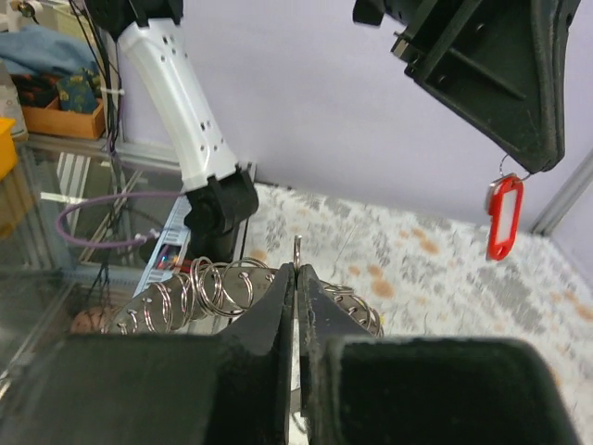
The longest visible dimension of the small red-headed key is 4.9 cm.
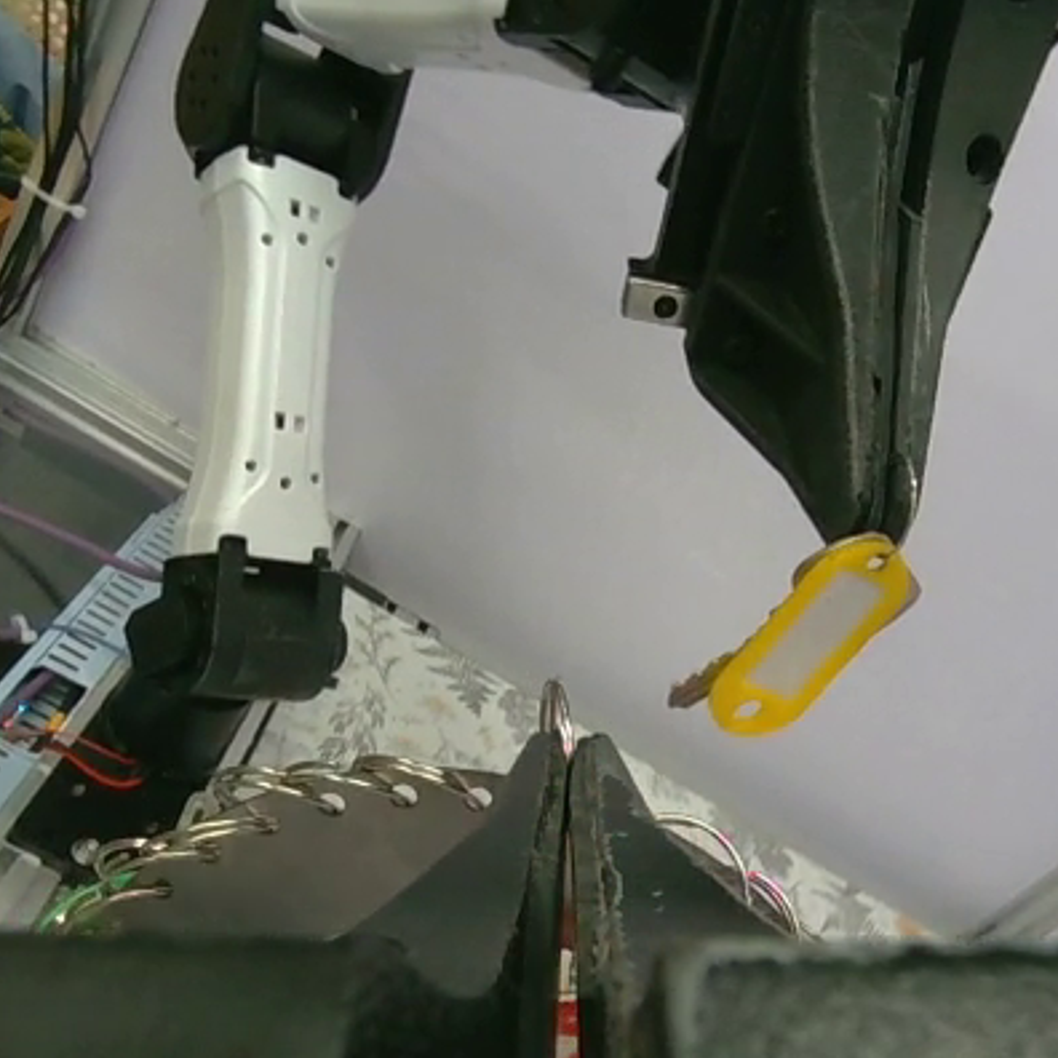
The longest visible dimension of the yellow key is 4.6 cm.
